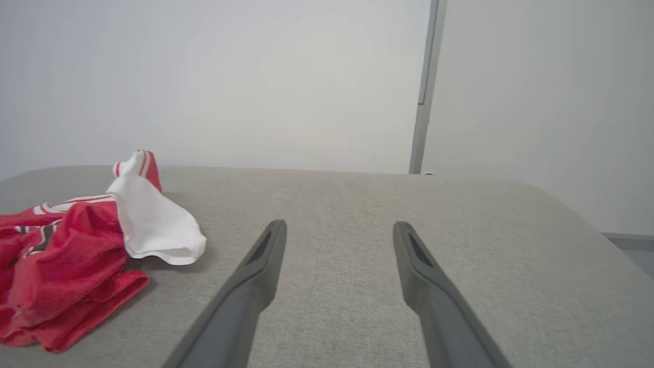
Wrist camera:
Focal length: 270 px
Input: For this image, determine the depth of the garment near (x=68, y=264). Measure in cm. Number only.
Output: 20.6
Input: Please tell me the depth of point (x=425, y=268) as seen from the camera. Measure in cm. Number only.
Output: 7.6
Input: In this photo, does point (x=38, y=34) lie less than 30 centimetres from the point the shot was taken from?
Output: no
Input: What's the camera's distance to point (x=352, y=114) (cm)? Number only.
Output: 65.1
